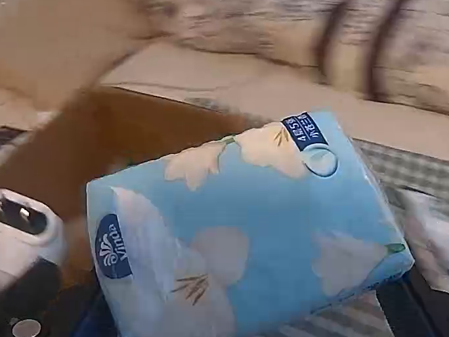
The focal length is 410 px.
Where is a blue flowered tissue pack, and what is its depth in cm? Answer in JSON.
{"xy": [219, 242], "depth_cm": 9.0}
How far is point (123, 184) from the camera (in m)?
0.10
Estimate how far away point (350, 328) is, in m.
0.32
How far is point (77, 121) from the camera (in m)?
0.39
